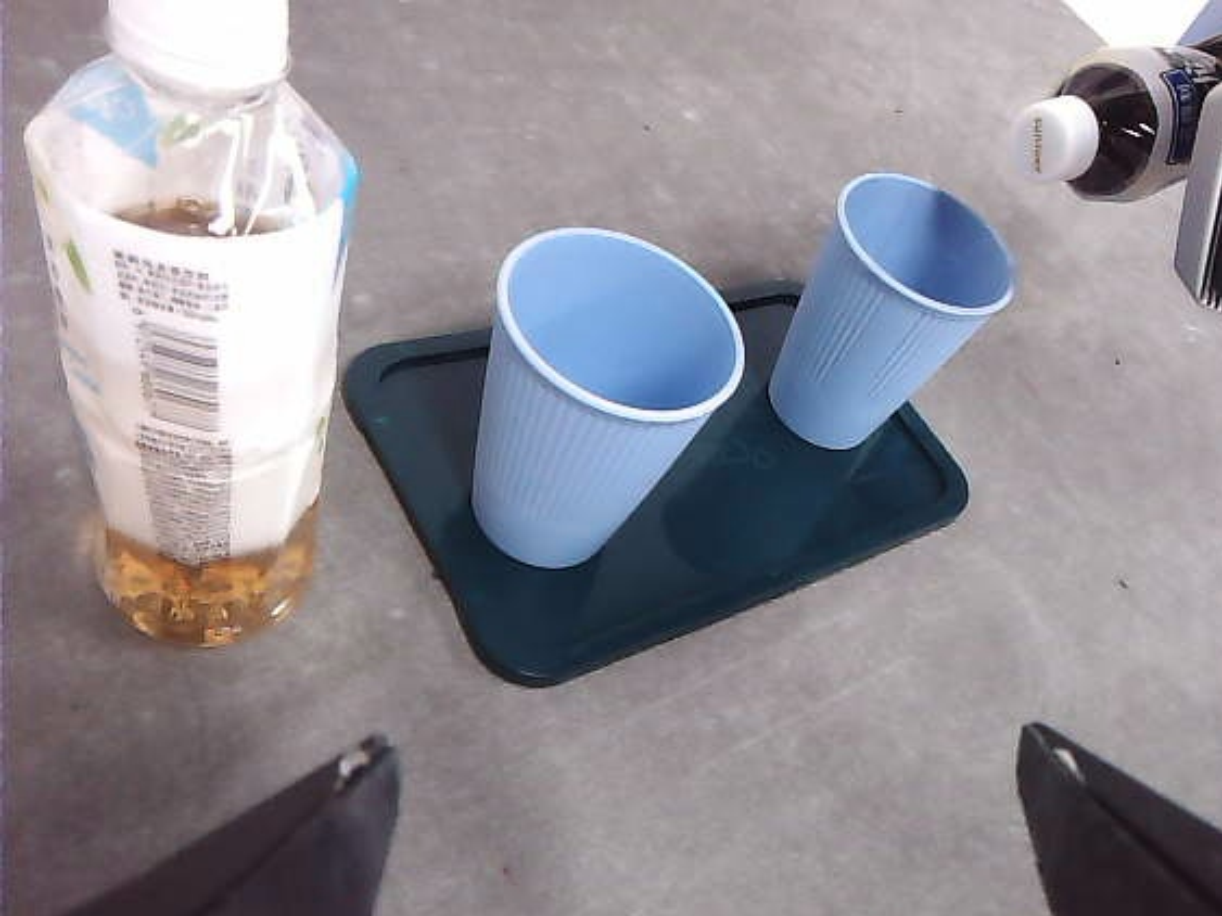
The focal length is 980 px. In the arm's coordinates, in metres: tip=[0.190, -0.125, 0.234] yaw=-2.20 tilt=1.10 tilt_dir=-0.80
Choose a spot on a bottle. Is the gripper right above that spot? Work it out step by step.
Bottle: pixel (196, 194)
Going straight down, the gripper lands: below the image
Offset right in the image ≈ -0.099 m
Offset up in the image ≈ 0.119 m
Image right, in the arm's axes = (cos(yaw), sin(yaw)) = (cos(-2.20), sin(-2.20)) = (-0.589, -0.808)
Image up, in the arm's axes = (-sin(yaw), cos(yaw)) = (0.808, -0.589)
Move = offset right × image right + offset up × image up = -0.099 × (-0.589, -0.808) + 0.119 × (0.808, -0.589) = (0.154, 0.010) m
New position = tip + move = (0.190, -0.125) + (0.154, 0.010) = (0.344, -0.115) m
Length of the move = √(0.154² + 0.010²) = 0.154 m
Lined up (within 0.02 m)? 0.154 ≥ 0.02, so no
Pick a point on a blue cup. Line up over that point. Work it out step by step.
Blue cup: pixel (899, 233)
Going straight down, the gripper lands: below the image
Offset right in the image ≈ 0.124 m
Offset up in the image ≈ 0.333 m
Image right, in the arm's axes = (cos(yaw), sin(yaw)) = (cos(-2.20), sin(-2.20)) = (-0.589, -0.808)
Image up, in the arm's axes = (-sin(yaw), cos(yaw)) = (0.808, -0.589)
Move = offset right × image right + offset up × image up = 0.124 × (-0.589, -0.808) + 0.333 × (0.808, -0.589) = (0.196, -0.296) m
New position = tip + move = (0.190, -0.125) + (0.196, -0.296) = (0.386, -0.421) m
Length of the move = √(0.196² + (-0.296)²) = 0.355 m
Lined up before moving (within 0.02 m)? 0.355 ≥ 0.02, so no
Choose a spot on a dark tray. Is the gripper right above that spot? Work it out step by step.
Dark tray: pixel (760, 511)
Going straight down, the gripper lands: below the image
Offset right in the image ≈ 0.088 m
Offset up in the image ≈ 0.231 m
Image right, in the arm's axes = (cos(yaw), sin(yaw)) = (cos(-2.20), sin(-2.20)) = (-0.589, -0.808)
Image up, in the arm's axes = (-sin(yaw), cos(yaw)) = (0.808, -0.589)
Move = offset right × image right + offset up × image up = 0.088 × (-0.589, -0.808) + 0.231 × (0.808, -0.589) = (0.135, -0.207) m
New position = tip + move = (0.190, -0.125) + (0.135, -0.207) = (0.325, -0.332) m
Length of the move = √(0.135² + (-0.207)²) = 0.247 m
Lined up (within 0.02 m)? 0.247 ≥ 0.02, so no
